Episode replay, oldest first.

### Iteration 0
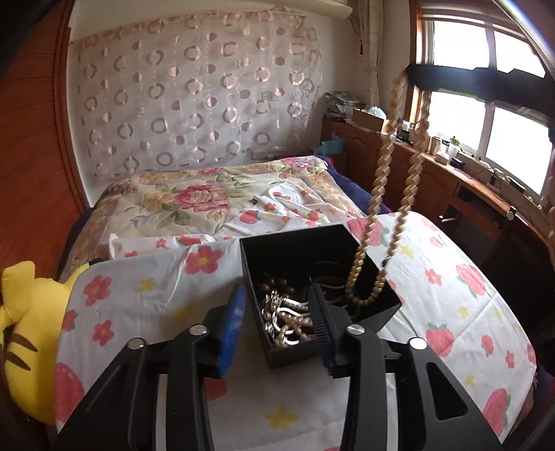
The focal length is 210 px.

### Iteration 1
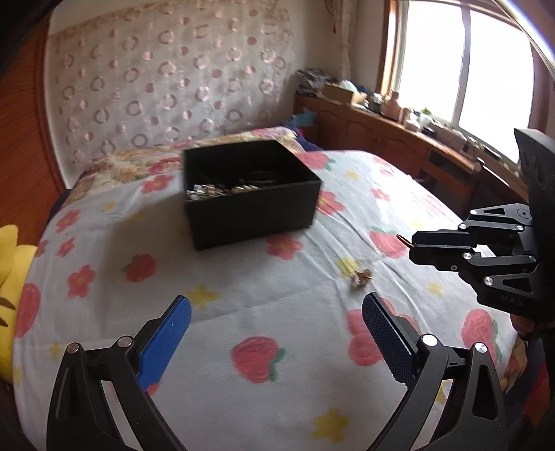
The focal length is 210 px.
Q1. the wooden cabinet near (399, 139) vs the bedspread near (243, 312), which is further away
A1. The wooden cabinet

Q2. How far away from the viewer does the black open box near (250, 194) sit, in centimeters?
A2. 17.2 centimeters

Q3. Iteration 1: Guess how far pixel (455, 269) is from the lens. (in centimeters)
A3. 11.3 centimeters

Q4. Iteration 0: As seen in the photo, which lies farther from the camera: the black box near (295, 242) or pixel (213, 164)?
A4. Pixel (213, 164)

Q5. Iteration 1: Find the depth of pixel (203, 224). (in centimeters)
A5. 17.3 centimeters

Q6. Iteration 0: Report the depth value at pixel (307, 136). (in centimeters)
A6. 201.3 centimeters

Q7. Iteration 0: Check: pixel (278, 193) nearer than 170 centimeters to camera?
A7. Yes

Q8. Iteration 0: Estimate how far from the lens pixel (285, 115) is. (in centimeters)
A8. 180.0 centimeters

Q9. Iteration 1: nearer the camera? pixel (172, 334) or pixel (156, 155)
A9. Pixel (172, 334)

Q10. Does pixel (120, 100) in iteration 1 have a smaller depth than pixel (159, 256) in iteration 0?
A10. No

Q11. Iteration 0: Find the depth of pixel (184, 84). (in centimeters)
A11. 132.2 centimeters

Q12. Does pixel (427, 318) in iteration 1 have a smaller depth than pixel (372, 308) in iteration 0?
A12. Yes

